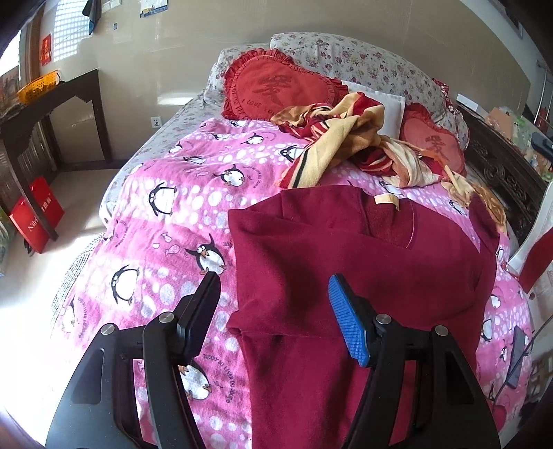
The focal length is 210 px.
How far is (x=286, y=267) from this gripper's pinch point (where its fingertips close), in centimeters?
8.4

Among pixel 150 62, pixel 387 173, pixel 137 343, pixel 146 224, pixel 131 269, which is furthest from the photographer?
pixel 150 62

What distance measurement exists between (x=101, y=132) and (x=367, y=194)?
1734mm

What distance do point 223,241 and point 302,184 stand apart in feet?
0.441

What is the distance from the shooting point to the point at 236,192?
11.54 inches

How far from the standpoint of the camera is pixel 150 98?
3.280 feet

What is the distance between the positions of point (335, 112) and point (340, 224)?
0.284 m

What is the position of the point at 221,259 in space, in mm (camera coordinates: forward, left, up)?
(247, 62, -40)

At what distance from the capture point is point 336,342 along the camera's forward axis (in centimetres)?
19.0

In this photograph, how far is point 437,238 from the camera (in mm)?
268

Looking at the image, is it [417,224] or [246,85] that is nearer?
[417,224]

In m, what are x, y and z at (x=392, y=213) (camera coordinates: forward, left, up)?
(0.276, -0.173, 0.018)

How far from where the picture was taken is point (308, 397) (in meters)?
0.152

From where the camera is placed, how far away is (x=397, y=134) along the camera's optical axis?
0.700 metres

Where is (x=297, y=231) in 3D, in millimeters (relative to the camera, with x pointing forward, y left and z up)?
(250, -28, -6)

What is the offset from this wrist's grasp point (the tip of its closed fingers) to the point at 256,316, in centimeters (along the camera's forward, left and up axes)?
(4.7, 1.5, -4.6)

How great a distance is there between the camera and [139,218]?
281 mm

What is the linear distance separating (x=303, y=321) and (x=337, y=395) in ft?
0.298

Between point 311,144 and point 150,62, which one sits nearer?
point 311,144

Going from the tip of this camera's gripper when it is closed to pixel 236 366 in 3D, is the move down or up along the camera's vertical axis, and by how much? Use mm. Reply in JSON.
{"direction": "down", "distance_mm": 107}

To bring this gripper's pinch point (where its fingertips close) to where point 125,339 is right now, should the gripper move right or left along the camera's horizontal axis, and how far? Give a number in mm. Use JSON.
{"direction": "left", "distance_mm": 59}

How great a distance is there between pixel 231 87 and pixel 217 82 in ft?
0.362

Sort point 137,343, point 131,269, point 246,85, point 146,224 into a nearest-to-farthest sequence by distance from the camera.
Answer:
1. point 137,343
2. point 131,269
3. point 146,224
4. point 246,85

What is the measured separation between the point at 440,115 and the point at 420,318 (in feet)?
3.502

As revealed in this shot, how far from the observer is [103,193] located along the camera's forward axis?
106.3cm

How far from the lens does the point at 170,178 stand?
0.294 metres

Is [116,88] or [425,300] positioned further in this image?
[116,88]
